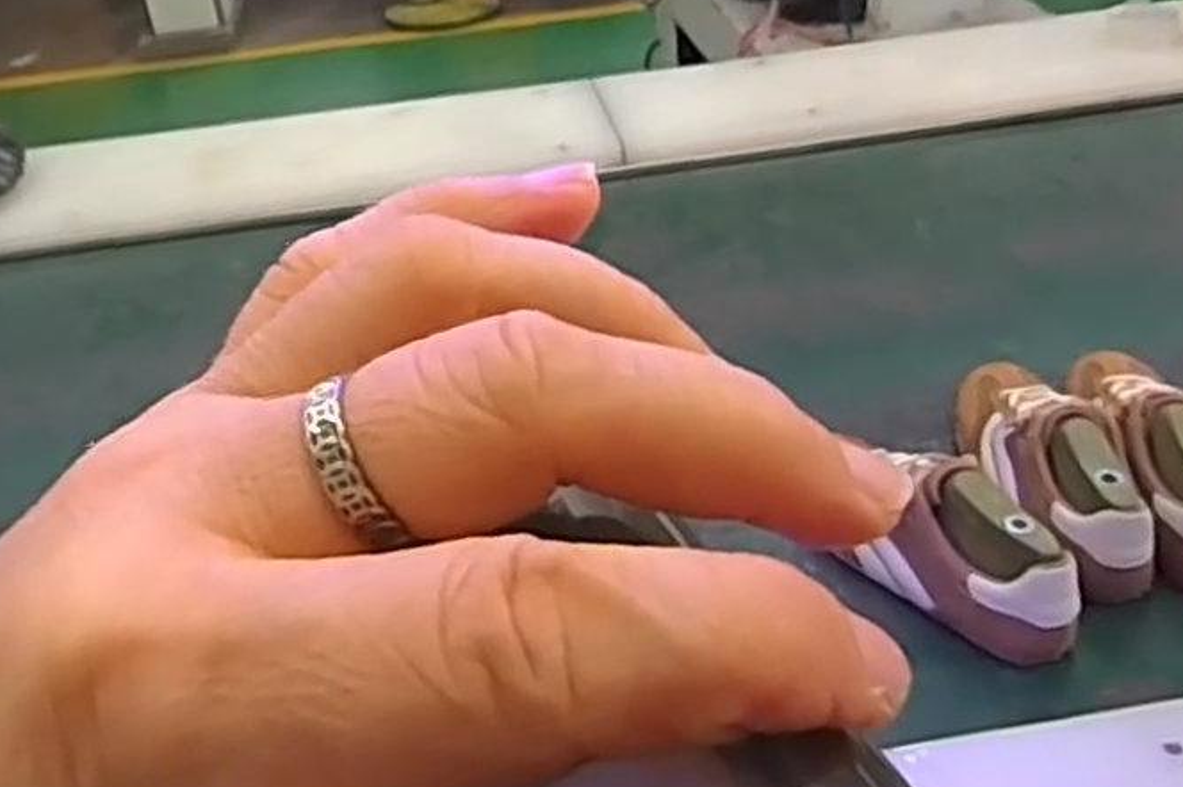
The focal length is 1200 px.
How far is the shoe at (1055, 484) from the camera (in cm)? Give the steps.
Opposite edges: (971, 372), (1153, 586)
True span across the view ≈ 19.9 cm
Span in the image = √((1153 - 971)² + (586 - 372)²) = 281 px
Distance = focal length × true span / span in the image = 1200 × 19.9 / 281 = 85.0 cm
